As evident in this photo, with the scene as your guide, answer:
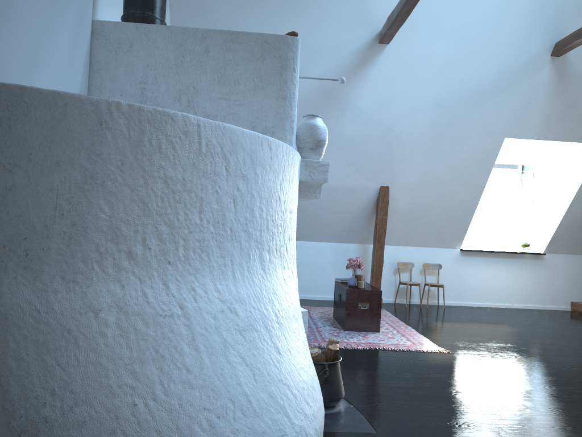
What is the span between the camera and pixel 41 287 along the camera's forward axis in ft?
5.18

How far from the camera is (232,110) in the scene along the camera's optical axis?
2.91 metres

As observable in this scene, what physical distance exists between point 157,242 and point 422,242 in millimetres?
7082

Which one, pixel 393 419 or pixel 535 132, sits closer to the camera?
pixel 393 419

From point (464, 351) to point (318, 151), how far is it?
321 cm

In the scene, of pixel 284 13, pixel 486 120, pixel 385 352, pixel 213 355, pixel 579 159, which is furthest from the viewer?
pixel 579 159

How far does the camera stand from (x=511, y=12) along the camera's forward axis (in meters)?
5.99

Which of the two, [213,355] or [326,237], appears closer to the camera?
[213,355]

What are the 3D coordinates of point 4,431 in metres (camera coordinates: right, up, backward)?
(-0.81, -0.60, -1.43)

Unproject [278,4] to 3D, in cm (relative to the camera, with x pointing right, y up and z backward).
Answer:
(-14, 250, -590)

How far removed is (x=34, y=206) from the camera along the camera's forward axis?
62.7 inches

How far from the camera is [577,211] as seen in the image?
799cm

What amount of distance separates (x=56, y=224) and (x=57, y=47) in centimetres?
121

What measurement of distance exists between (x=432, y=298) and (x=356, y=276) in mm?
2741

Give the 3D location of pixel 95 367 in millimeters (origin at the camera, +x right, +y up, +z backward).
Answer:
(-605, -461, -1556)

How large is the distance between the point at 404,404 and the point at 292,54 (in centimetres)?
244

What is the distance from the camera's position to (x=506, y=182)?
556 inches

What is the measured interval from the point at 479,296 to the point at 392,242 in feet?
5.76

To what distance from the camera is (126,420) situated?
1512mm

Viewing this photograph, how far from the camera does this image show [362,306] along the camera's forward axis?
5.90 metres

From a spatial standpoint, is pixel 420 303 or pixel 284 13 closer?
pixel 284 13

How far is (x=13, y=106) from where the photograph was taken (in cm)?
157

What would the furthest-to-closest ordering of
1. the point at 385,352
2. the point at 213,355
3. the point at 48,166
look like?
the point at 385,352
the point at 213,355
the point at 48,166
